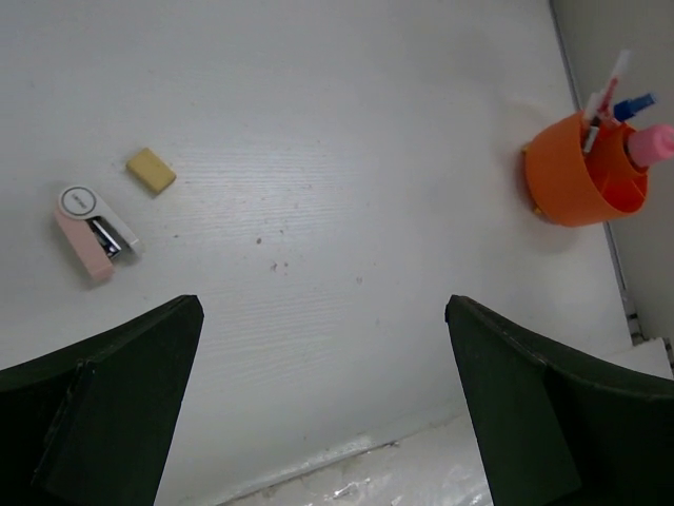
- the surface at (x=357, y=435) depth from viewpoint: 38 cm
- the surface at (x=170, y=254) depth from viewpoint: 33 cm
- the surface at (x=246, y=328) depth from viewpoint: 35 cm
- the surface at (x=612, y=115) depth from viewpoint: 49 cm
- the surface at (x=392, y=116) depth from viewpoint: 47 cm
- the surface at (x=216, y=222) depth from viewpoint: 36 cm
